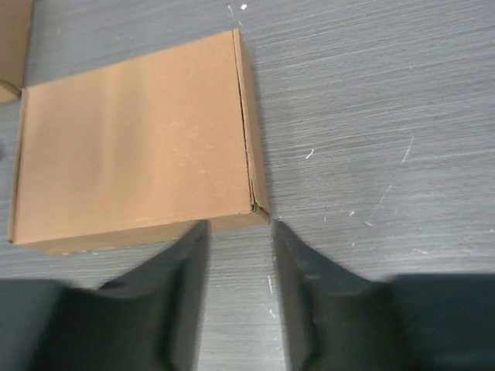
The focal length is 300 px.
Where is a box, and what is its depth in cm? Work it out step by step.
Location: (140, 147)
Opposite edges: (116, 64), (145, 242)
Apparent span = √((145 − 116)² + (242 − 64)²) = 180 px
Real span ≈ 19.1 cm
Depth = focal length × real span / apparent span = 300 × 19.1 / 180 = 31.8 cm
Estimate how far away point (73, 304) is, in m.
0.038
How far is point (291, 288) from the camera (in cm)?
8.9
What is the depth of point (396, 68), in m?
0.310
